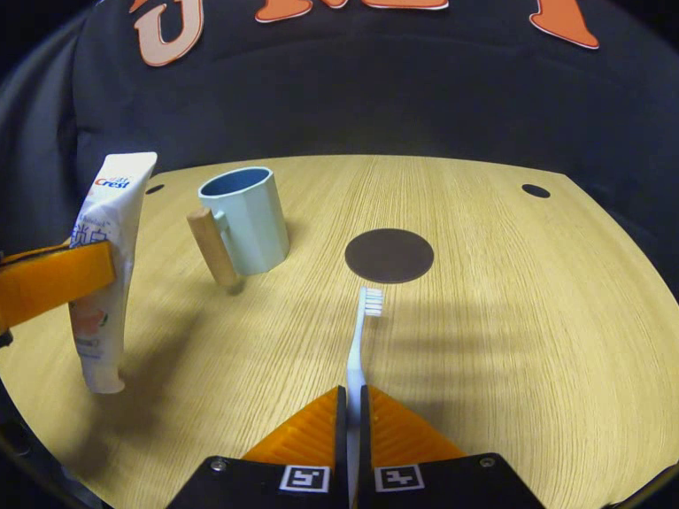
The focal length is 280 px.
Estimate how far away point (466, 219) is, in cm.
33.3
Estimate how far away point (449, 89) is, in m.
0.396
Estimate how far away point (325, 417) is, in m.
0.108
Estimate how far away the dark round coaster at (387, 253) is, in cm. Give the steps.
Real size ≈ 9.0 cm
Edges: (345, 255), (433, 255)
Size in the image = 433 - 345 = 88 px
Depth = focal length × real size / size in the image = 280 × 9.0 / 88 = 28.6 cm
